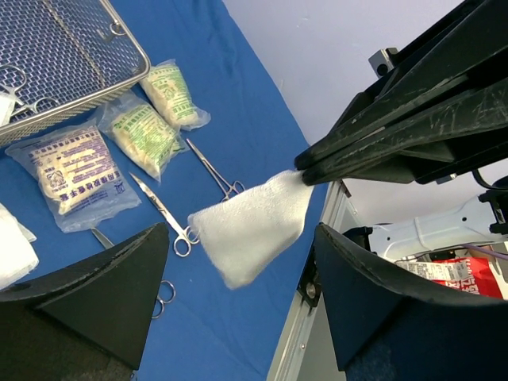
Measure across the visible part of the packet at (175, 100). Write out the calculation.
Actual size ≈ 10.4 cm
Endpoints: (154, 67), (193, 128)
Size in pixels = √((193 − 154)² + (128 − 67)²) = 72 px
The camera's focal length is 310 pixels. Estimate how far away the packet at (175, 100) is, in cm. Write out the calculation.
Distance from the camera = focal length × actual size ÷ size in pixels = 310 × 10.4 ÷ 72 = 44.8 cm
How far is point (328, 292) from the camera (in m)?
0.126
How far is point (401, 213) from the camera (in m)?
0.889
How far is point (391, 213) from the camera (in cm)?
90.1
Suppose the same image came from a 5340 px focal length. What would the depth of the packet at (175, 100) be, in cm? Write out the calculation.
Distance from the camera = focal length × actual size ÷ size in pixels = 5340 × 10.4 ÷ 72 = 771.3 cm
